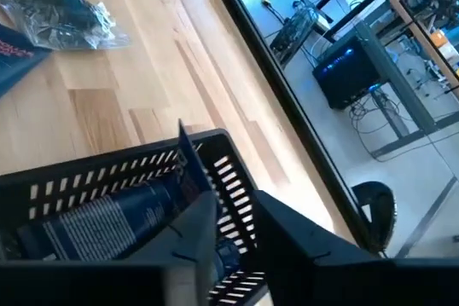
If the robot turned its wrist camera as little as possible so that the black basket at pixel (26,195) ended up dead centre, would it turn right or left?

Left

Should a rope on the black basket at pixel (26,195) be pulled rightwards to centre it in the frame?

Yes

